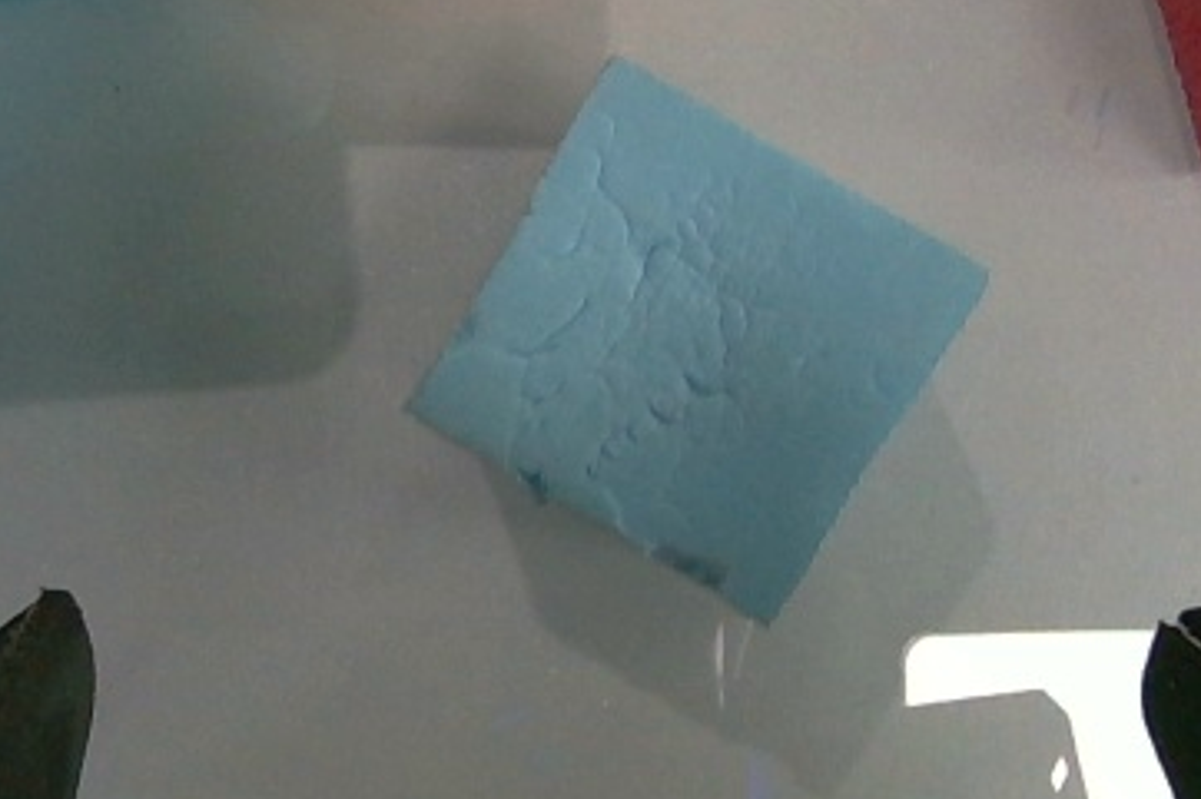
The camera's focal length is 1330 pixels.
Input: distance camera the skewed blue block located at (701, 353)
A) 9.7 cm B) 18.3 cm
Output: B)
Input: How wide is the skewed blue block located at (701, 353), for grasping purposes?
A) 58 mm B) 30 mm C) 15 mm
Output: A)
